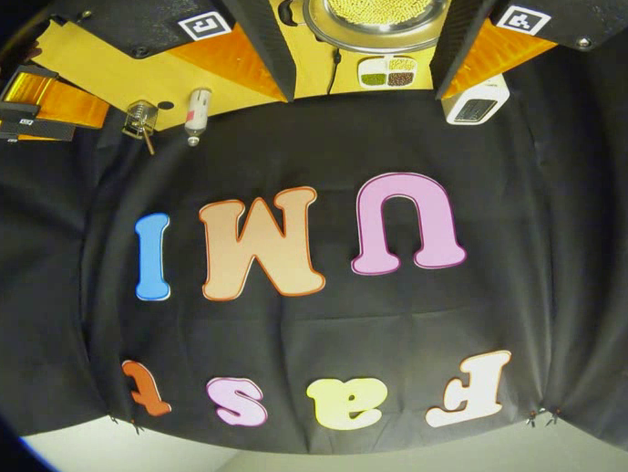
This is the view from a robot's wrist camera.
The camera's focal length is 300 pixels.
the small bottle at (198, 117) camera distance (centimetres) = 66.8
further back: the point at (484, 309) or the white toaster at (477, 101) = point at (484, 309)
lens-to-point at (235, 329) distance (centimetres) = 76.1
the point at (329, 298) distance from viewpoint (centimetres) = 72.7
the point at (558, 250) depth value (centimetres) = 62.8
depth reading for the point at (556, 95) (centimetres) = 51.0
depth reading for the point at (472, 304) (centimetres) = 68.6
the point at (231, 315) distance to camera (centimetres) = 76.3
